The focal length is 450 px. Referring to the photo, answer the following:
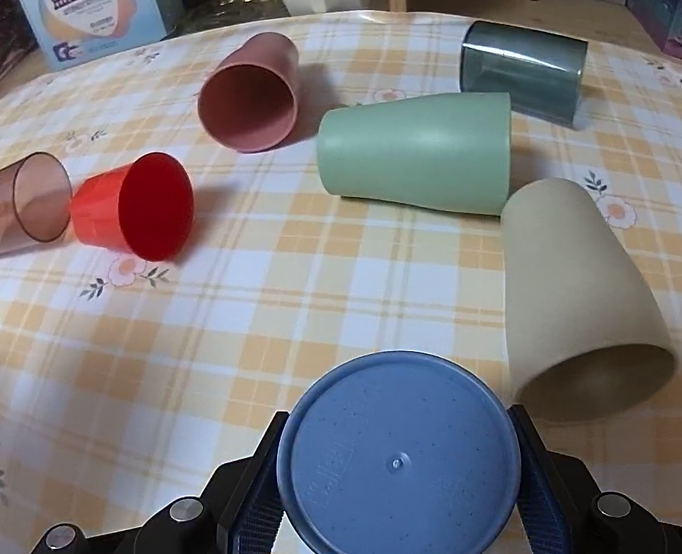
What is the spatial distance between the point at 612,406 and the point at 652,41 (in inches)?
22.87

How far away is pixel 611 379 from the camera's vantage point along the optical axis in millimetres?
175

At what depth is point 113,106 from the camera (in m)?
0.42

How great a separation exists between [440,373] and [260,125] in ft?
0.94

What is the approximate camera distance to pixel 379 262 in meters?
0.25

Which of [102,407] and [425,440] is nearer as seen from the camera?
[425,440]

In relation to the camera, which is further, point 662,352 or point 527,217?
point 527,217

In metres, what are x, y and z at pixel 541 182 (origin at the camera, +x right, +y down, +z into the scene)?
(0.098, -0.049, 0.205)

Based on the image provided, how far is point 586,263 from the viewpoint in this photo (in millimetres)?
161

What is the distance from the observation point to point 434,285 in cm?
23.6

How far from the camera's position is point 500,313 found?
22.1 centimetres

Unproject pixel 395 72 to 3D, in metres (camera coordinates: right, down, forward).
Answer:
(0.044, -0.184, 0.372)

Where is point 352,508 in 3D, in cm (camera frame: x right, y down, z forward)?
(0.1, 4.7, 8.3)

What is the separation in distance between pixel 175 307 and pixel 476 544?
0.22 metres

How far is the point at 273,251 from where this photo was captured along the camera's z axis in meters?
0.26

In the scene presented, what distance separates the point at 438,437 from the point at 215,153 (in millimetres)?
299

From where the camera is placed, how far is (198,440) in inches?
7.96

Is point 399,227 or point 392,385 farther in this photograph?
point 399,227

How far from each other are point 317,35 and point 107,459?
419mm

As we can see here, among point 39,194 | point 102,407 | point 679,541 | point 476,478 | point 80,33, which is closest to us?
point 679,541

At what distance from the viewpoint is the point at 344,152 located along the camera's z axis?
242 millimetres

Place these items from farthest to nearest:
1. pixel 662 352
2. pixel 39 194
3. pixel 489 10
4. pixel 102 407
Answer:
pixel 489 10, pixel 39 194, pixel 102 407, pixel 662 352

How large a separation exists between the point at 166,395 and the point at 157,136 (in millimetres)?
246
